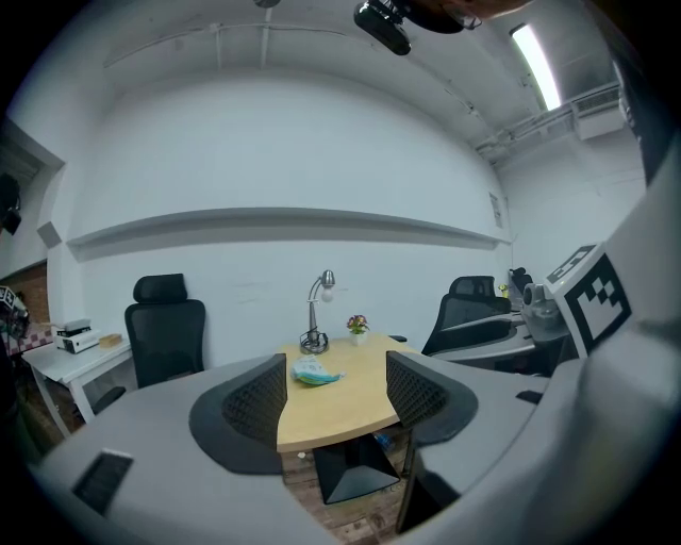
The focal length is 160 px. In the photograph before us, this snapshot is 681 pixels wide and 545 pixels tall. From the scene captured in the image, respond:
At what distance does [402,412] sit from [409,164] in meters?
1.669

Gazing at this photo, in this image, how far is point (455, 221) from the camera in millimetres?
1405

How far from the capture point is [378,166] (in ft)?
3.581

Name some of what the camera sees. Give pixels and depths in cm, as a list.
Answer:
- pouch (316, 373): 47.0 cm

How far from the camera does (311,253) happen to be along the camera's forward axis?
1.043m

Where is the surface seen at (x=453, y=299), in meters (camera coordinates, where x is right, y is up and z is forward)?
(0.855, -0.196, 1.060)

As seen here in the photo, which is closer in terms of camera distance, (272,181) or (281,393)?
(281,393)

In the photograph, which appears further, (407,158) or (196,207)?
(407,158)

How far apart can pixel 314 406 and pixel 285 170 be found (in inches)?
44.78

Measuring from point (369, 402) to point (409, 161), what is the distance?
5.621ft

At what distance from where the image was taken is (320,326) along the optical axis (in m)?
1.049

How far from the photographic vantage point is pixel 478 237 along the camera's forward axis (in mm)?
1751

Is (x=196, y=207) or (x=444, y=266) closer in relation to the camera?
(x=196, y=207)

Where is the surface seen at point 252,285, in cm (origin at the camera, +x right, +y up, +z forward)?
(-53.8, -7.4, 91.0)

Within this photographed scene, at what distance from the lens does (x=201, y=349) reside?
0.690 metres

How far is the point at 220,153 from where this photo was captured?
2.332ft

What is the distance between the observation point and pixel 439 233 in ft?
4.943

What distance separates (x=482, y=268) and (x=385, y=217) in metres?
1.881
